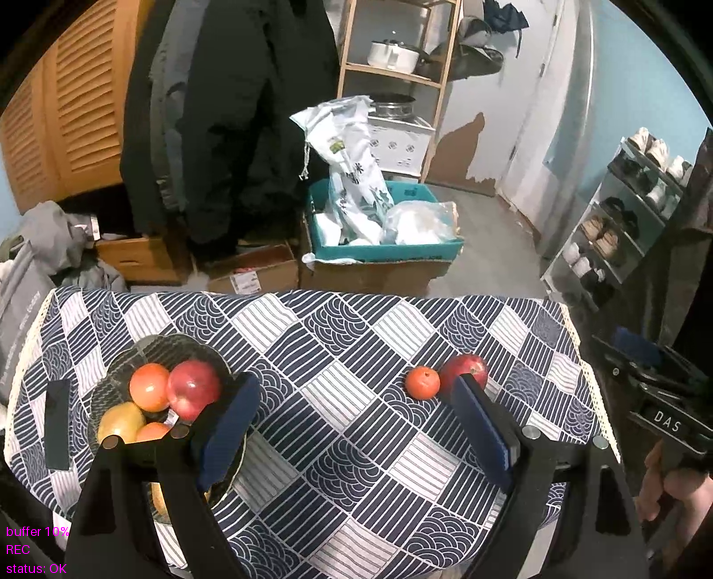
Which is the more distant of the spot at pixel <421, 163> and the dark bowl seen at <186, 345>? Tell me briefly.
The spot at pixel <421, 163>.
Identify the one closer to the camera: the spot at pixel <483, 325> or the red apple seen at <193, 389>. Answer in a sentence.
The red apple seen at <193, 389> is closer to the camera.
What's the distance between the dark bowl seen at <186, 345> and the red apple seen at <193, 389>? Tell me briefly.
roughly 3.7 in
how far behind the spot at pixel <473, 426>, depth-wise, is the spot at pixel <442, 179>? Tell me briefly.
by 60.7 in
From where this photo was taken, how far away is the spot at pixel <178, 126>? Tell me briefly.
Somewhere near 14.6 in.
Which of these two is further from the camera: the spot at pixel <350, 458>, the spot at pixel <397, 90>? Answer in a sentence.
I think the spot at pixel <397, 90>.
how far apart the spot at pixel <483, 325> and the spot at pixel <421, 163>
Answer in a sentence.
That's roughly 21.4 in.
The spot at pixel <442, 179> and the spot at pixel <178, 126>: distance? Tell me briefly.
Estimated: 64.2 in.
